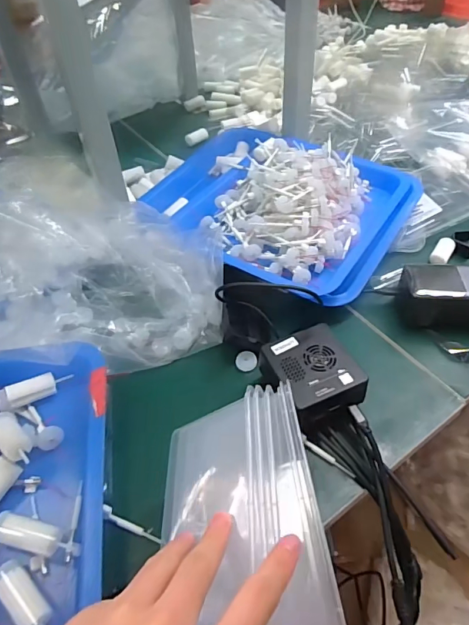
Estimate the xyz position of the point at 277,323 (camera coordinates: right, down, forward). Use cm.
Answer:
(4.7, 1.1, 46.2)

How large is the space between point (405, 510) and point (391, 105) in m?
0.920

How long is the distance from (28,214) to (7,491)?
0.909 feet

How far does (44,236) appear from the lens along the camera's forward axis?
0.475 m

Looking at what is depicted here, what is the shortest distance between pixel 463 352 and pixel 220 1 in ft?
3.461

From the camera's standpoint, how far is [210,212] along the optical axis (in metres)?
0.564

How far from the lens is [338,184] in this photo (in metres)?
0.550

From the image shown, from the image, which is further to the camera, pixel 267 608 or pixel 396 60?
pixel 396 60

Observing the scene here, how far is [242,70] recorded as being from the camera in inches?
36.61

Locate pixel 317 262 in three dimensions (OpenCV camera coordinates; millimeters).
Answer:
(95, -58, 487)

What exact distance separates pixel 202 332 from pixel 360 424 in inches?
7.38

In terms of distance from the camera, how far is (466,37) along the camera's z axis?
38.07 inches

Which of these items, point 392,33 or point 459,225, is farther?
point 392,33

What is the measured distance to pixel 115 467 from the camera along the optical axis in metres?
0.387

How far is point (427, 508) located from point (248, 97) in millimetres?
921

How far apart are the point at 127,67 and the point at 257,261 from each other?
0.599 m

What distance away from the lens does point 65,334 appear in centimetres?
44.2

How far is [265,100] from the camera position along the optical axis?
83.7 cm

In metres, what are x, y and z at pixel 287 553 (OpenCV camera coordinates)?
(0.027, 0.122, 0.223)

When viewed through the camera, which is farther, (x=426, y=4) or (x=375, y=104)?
(x=426, y=4)

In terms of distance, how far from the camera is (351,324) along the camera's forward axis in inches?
19.05

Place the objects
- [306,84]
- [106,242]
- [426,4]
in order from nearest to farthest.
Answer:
[106,242] → [306,84] → [426,4]

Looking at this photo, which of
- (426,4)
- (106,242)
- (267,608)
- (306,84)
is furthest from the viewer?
(426,4)
